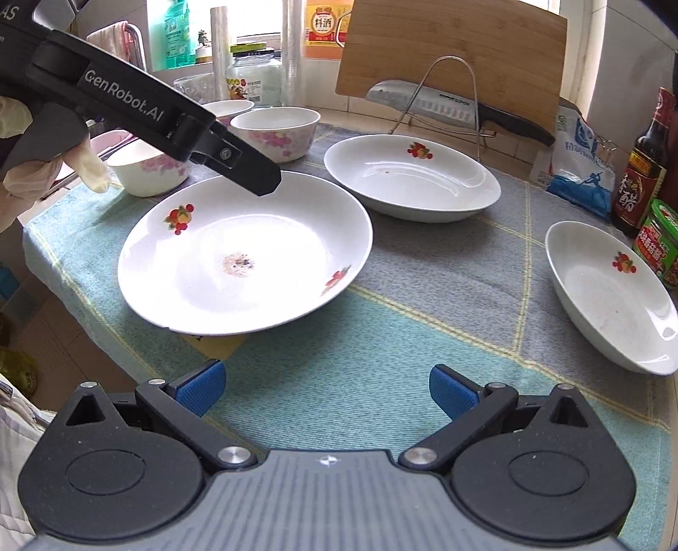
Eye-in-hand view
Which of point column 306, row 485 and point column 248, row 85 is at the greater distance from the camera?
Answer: Point column 248, row 85 is further away.
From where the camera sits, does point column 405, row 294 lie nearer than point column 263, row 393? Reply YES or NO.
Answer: NO.
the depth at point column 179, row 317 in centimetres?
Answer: 18 cm from the camera.
